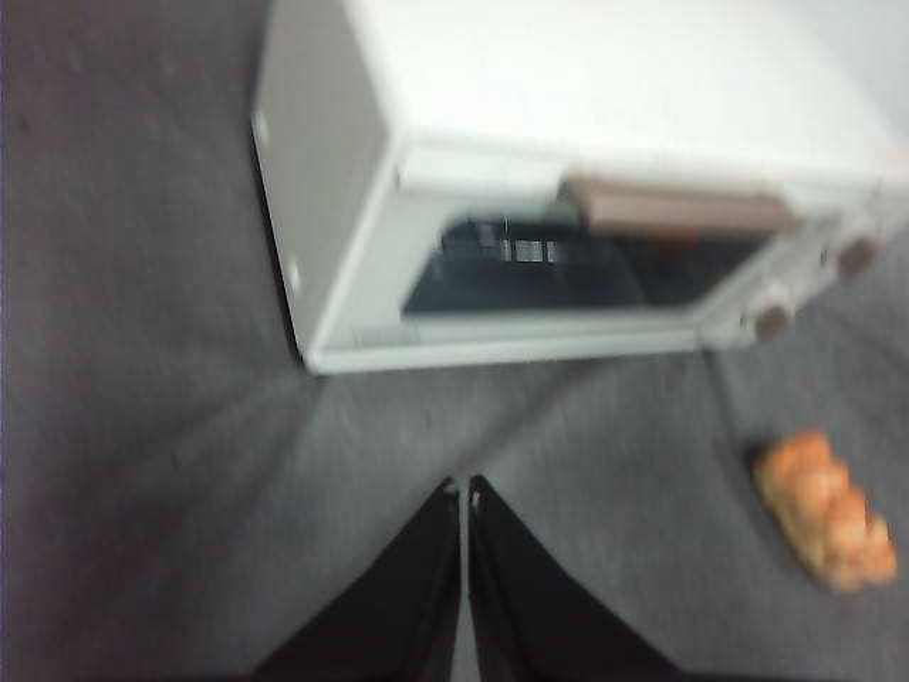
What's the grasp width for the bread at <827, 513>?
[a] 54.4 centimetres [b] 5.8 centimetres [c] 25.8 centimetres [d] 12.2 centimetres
b

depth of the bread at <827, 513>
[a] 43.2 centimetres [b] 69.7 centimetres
a

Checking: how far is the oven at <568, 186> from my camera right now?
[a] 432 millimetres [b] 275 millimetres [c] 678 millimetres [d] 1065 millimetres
b

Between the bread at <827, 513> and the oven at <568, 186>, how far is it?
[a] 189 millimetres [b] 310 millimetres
b

